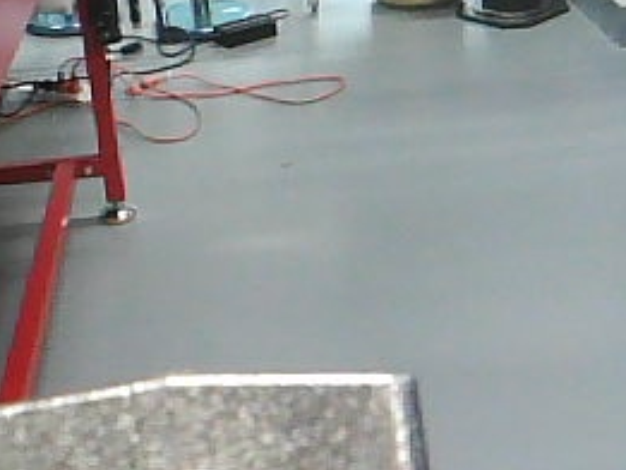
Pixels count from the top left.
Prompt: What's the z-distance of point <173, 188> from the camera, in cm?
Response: ~266.9 centimeters

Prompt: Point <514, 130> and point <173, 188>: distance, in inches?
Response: ~31.8 inches

